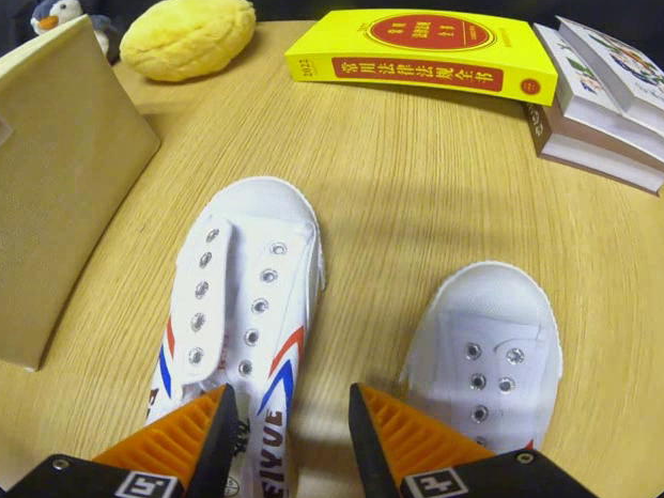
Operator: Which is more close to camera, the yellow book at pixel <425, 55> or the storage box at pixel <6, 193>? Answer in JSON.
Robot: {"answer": "storage box"}
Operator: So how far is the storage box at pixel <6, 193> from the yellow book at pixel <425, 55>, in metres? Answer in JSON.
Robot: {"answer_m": 0.349}
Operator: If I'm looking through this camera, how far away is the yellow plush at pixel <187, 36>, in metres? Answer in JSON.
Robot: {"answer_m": 0.292}
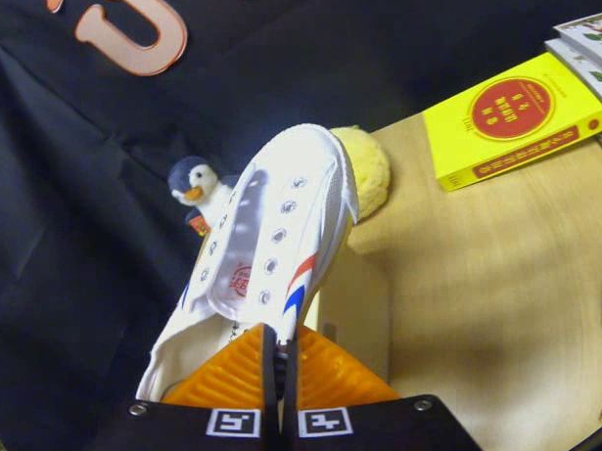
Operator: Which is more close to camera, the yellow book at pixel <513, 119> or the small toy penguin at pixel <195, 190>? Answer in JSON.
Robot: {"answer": "yellow book"}
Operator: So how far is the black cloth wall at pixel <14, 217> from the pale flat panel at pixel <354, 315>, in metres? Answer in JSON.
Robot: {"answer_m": 0.928}
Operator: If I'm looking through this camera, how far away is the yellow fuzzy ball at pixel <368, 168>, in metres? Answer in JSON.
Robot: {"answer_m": 0.440}
